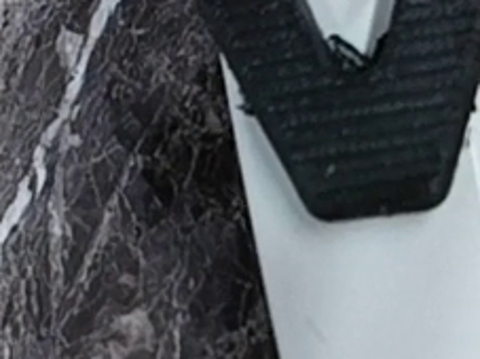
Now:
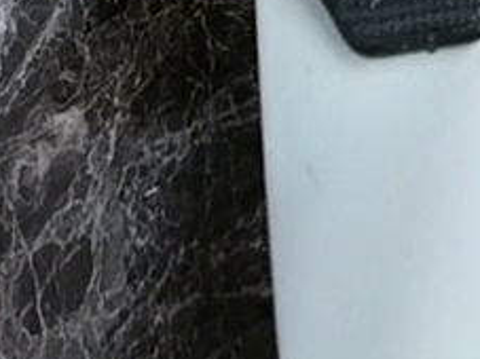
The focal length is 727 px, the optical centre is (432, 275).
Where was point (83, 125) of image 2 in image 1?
[148, 326]
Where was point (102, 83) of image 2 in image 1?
[160, 286]
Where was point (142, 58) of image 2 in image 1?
[193, 261]
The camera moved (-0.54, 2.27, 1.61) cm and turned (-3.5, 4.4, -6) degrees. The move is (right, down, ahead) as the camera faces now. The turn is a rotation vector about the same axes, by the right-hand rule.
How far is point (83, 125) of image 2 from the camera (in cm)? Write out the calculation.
Same point in image 1: (148, 326)
Lens distortion: too large to triangulate
Depth ~ 12.1 cm
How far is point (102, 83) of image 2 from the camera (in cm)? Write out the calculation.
Same point in image 1: (160, 286)
Lens distortion: too large to triangulate
Depth ~ 12.2 cm
